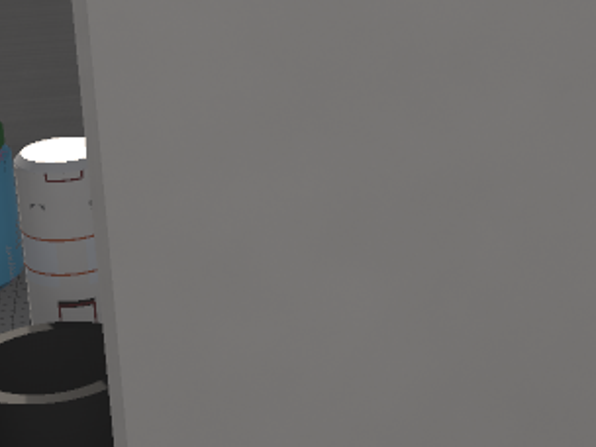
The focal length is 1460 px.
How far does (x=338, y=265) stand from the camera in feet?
1.074

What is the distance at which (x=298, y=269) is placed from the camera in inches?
12.88

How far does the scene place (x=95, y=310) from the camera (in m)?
0.800

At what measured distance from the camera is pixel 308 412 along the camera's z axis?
340 millimetres
